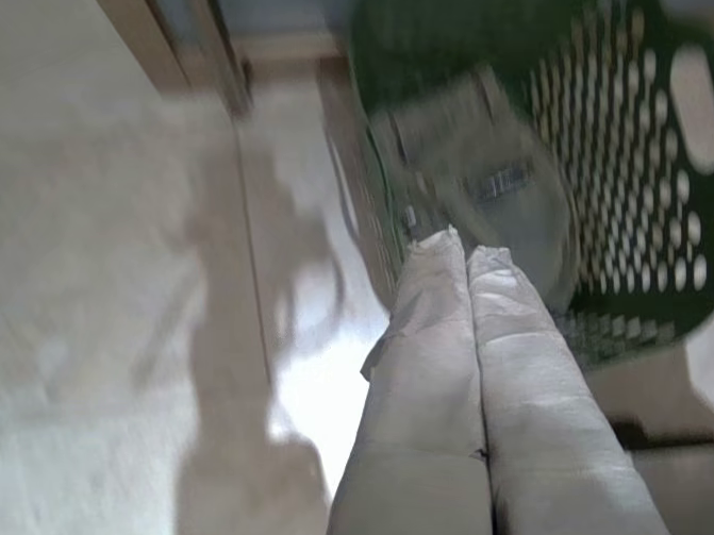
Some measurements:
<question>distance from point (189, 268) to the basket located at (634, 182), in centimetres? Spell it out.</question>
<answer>fifty-two centimetres</answer>
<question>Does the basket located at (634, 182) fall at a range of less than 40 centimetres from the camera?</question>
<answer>no</answer>
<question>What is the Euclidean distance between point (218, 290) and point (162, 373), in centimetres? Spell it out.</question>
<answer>twelve centimetres</answer>
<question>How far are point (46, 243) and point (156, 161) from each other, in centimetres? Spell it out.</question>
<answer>sixteen centimetres</answer>
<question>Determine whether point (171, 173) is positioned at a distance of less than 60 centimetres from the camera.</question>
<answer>no</answer>
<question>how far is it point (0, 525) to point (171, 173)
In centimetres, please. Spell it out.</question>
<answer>forty-six centimetres</answer>
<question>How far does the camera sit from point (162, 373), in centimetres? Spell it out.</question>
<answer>eighty-four centimetres</answer>
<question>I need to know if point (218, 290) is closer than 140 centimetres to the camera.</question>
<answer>yes</answer>
